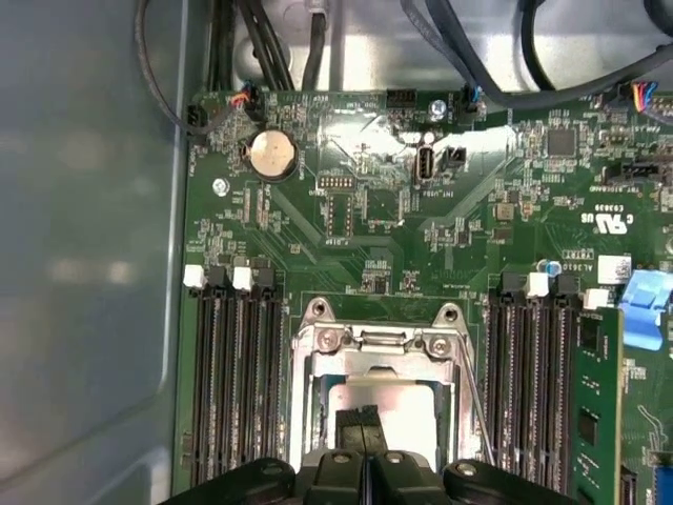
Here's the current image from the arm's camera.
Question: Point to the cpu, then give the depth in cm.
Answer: (x=405, y=404), 16.7cm

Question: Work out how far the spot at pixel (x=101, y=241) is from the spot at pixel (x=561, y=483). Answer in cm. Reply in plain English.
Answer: The real-world distance between the spot at pixel (x=101, y=241) and the spot at pixel (x=561, y=483) is approximately 19.5cm.

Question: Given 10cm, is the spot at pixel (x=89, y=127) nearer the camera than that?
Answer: No.

